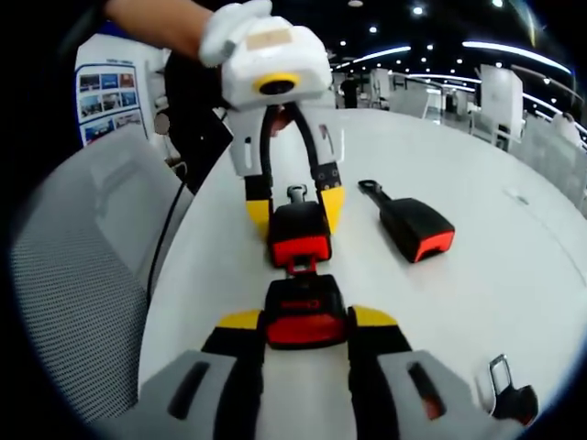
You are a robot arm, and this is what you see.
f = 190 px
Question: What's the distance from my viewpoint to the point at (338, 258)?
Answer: About 16.6 cm

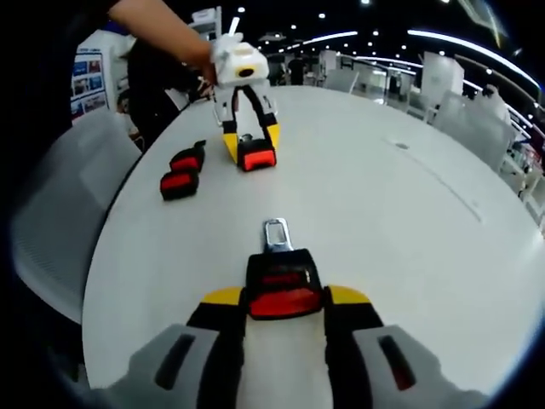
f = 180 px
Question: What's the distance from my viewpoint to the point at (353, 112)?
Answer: About 56.7 cm

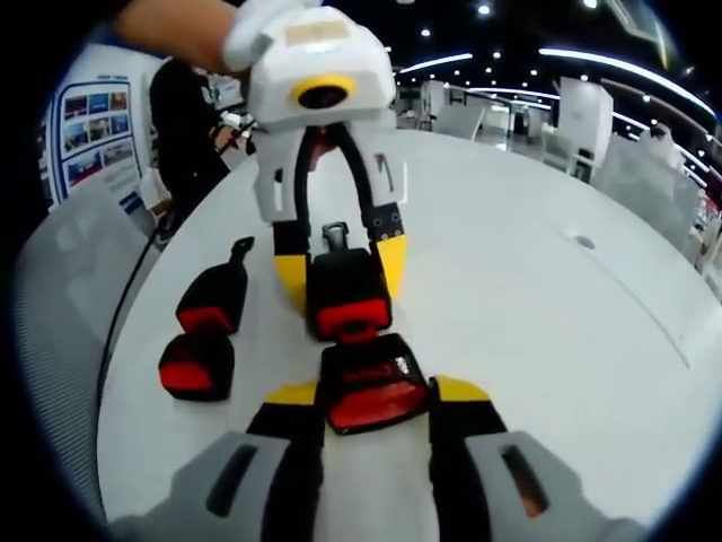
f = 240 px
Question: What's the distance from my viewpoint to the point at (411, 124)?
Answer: About 441.1 cm

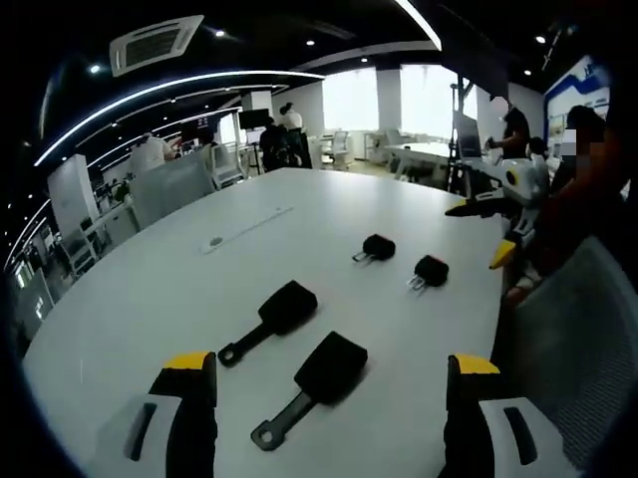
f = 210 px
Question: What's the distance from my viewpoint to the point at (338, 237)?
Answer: About 44.7 cm

